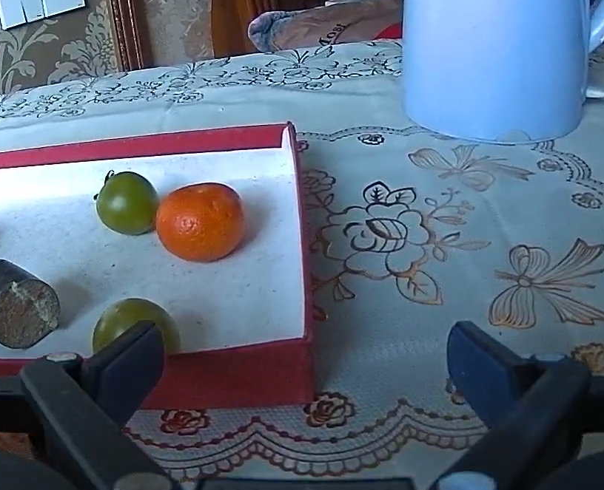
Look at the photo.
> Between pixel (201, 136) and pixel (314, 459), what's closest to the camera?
Pixel (314, 459).
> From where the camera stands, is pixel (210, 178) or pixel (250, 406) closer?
Pixel (250, 406).
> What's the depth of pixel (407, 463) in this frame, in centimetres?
16.9 centimeters.
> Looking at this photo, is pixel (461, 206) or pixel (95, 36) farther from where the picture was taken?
Pixel (95, 36).
